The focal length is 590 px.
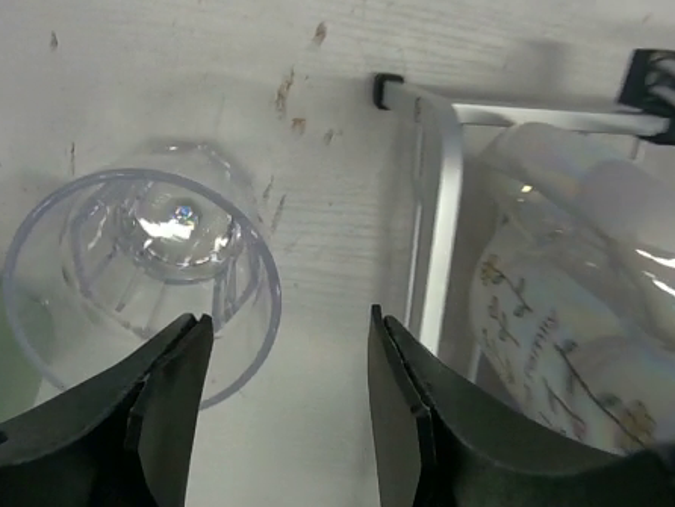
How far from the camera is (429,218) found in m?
0.173

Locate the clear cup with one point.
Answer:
(143, 268)

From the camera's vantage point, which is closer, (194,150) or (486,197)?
(194,150)

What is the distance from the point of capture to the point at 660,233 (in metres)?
0.124

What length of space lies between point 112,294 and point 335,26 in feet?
0.506

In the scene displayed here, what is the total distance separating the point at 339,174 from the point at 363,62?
0.157 feet

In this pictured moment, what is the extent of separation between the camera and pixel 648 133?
0.192 meters

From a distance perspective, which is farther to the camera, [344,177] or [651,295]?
[344,177]

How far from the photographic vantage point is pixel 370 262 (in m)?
0.273

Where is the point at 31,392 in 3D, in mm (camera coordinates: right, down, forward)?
(-121, 55, 228)

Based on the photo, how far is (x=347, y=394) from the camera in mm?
299

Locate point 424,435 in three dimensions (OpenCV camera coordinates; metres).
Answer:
(0.012, 0.026, 0.085)

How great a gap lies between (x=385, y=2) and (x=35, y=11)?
0.137 meters

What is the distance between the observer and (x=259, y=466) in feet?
1.027

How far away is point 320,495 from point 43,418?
267 mm

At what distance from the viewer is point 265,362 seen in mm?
288

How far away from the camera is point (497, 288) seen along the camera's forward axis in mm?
205

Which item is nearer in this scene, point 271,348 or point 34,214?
point 34,214
